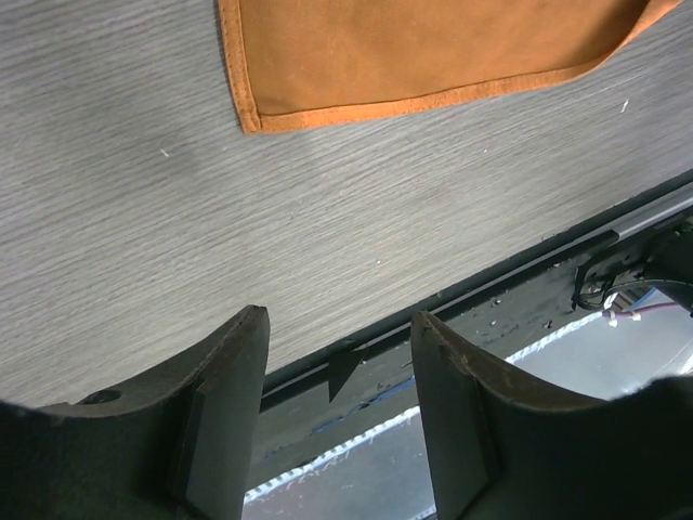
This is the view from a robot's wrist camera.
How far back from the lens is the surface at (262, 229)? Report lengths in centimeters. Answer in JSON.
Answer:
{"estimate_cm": 22.4}
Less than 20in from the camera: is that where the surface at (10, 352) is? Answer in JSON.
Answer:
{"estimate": true}
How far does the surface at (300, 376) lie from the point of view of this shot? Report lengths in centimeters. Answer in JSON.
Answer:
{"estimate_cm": 33.4}
